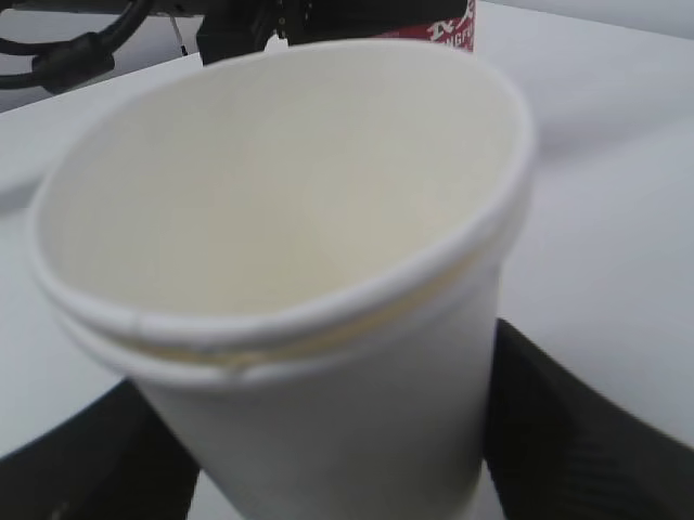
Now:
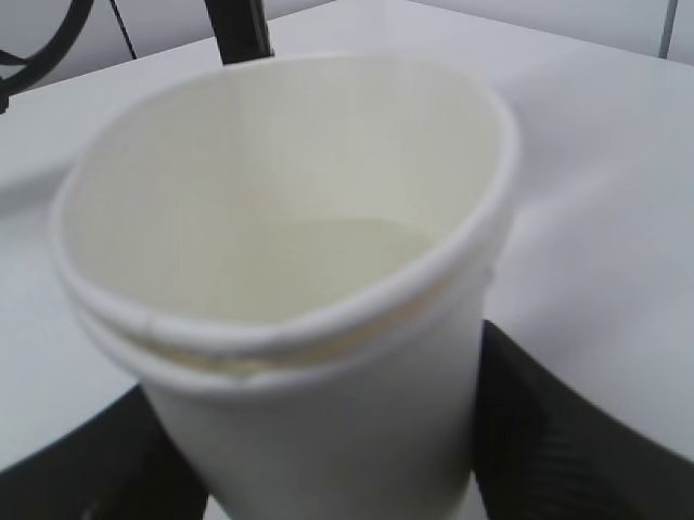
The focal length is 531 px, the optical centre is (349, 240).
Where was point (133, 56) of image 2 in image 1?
[182, 54]
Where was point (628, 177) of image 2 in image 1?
[653, 147]
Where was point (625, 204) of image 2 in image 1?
[649, 171]
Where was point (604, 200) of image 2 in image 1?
[629, 168]
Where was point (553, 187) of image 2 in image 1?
[580, 158]
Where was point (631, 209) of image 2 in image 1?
[655, 176]
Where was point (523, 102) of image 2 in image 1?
[554, 83]
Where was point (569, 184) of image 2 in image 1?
[596, 155]
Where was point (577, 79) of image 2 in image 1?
[608, 61]
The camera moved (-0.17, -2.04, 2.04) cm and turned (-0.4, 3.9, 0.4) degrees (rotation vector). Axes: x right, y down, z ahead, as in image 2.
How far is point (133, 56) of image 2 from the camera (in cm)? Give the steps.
Same point in image 1: (182, 54)
Lens distortion: small
With the camera's turn undone = (182, 54) rotated by (0.4, -3.9, -0.4) degrees = (140, 47)
Shift in y = 47 - 56 = -9 px, too small to triangulate
Estimated depth: about 65.8 cm
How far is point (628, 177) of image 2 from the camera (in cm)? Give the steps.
Same point in image 1: (653, 147)
Lens distortion: small
With the camera's turn undone = (653, 147) rotated by (0.4, -3.9, -0.4) degrees = (606, 145)
Shift in y = 145 - 177 = -32 px
Pixels from centre = 145 - 240 = -95 px
Depth = (focal length * move down - pixels from centre * move ahead) / shift = (531 * (-2.04) - (-95) * 2.04) / (-32) = (-1083.24 - (-193.8)) / (-32) = -889.44 / (-32) = 27.8 cm
